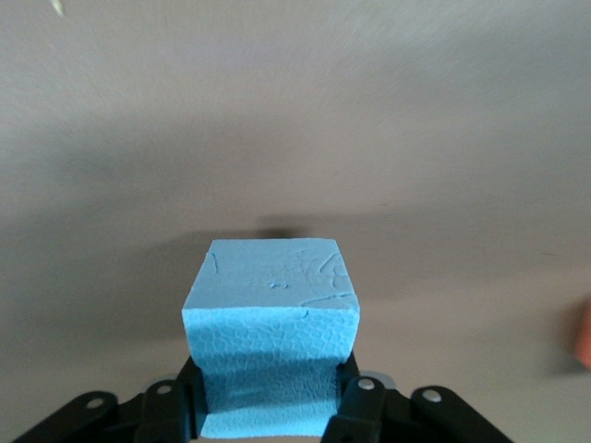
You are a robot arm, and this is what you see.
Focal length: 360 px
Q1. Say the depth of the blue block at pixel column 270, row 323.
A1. 4.9 inches.

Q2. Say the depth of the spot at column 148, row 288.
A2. 8.4 inches.

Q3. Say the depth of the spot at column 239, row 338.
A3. 5.0 inches.

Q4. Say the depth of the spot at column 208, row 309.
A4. 4.7 inches.

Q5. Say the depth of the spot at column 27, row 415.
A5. 9.5 inches.

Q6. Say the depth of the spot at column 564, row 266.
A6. 8.9 inches.

